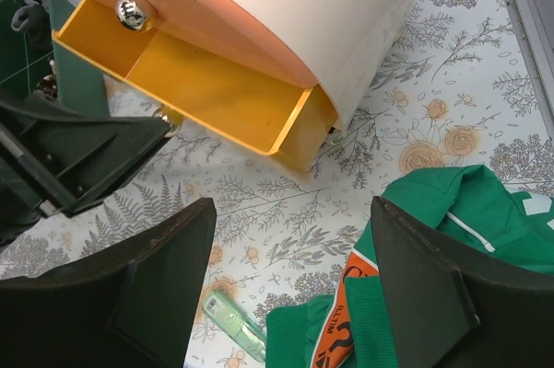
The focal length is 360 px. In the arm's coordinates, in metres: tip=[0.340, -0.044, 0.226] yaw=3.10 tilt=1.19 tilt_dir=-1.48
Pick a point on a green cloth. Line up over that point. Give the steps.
Green cloth: at (537, 233)
Where the gripper would land: (355, 239)
Gap right in the image ≈ 0.135 m
Gap up in the image ≈ 0.001 m
Image right, in the arm's axes = (cos(yaw), sin(yaw)) = (cos(3.10), sin(3.10)) = (-0.999, 0.042)
Image up, in the arm's axes = (-sin(yaw), cos(yaw)) = (-0.042, -0.999)
Move = gap right × image right + gap up × image up = 0.135 × (-0.999, 0.042) + 0.001 × (-0.042, -0.999) = (-0.135, 0.005) m
Target = tip + move = (0.340, -0.044) + (-0.135, 0.005) = (0.205, -0.039) m
Distance to move = √((-0.135)² + 0.005²) = 0.135 m
Lined up before the move (within 0.02 m)? 0.135 ≥ 0.02, so no
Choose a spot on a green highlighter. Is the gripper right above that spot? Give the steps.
Green highlighter: at (222, 311)
Where the gripper would land: (355, 239)
Gap right in the image ≈ -0.137 m
Gap up in the image ≈ -0.065 m
Image right, in the arm's axes = (cos(yaw), sin(yaw)) = (cos(3.10), sin(3.10)) = (-0.999, 0.042)
Image up, in the arm's axes = (-sin(yaw), cos(yaw)) = (-0.042, -0.999)
Move = gap right × image right + gap up × image up = -0.137 × (-0.999, 0.042) + (-0.065) × (-0.042, -0.999) = (0.140, 0.059) m
Target = tip + move = (0.340, -0.044) + (0.140, 0.059) = (0.480, 0.015) m
Distance to move = √(0.140² + 0.059²) = 0.152 m
Lined up (within 0.02 m)? 0.152 ≥ 0.02, so no
